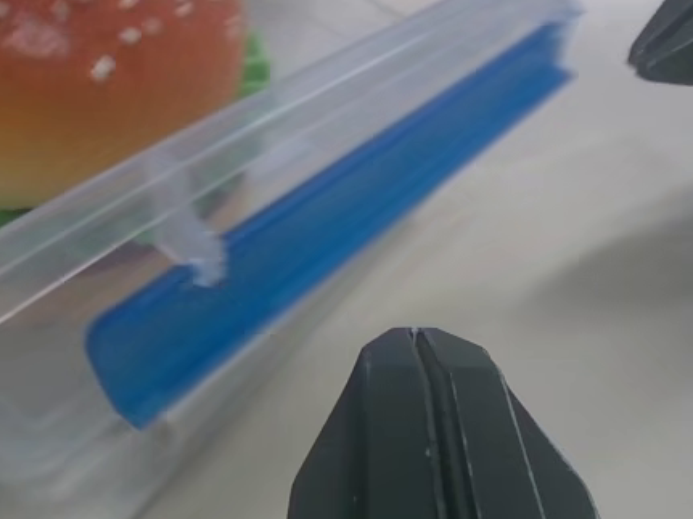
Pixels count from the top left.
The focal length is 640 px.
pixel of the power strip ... Not in frame
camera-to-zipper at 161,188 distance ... Zipper not visible
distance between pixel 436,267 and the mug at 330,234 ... Can't see any mug
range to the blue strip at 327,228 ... 140 millimeters
